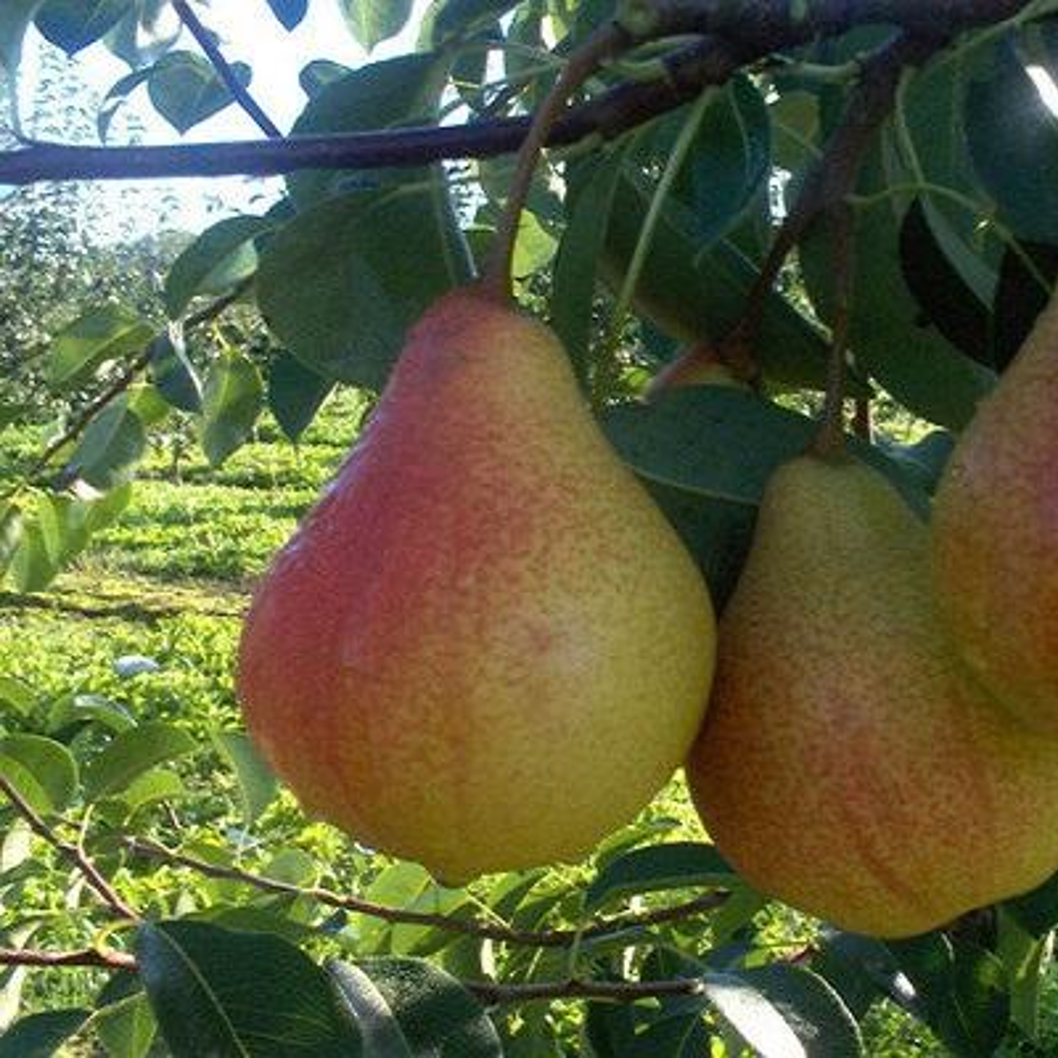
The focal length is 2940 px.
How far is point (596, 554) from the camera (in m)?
0.495
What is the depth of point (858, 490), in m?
0.552
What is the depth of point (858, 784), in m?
0.517
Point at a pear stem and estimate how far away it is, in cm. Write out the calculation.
Position in the image: (535, 149)
Endpoints: (482, 286), (612, 22)
Apparent size = √((612 - 482)² + (286 - 22)²) = 294 px
True size ≈ 5.1 cm
Distance = focal length · true size / apparent size = 2940 · 5.1 / 294 = 51.0 cm
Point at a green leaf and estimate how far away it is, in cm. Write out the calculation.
Position in the image: (720, 466)
Endpoints: (612, 443), (924, 501)
Apparent size = √((924 - 612)² + (501 - 443)²) = 317 px
True size ≈ 6.2 cm
Distance = focal length · true size / apparent size = 2940 · 6.2 / 317 = 57.5 cm
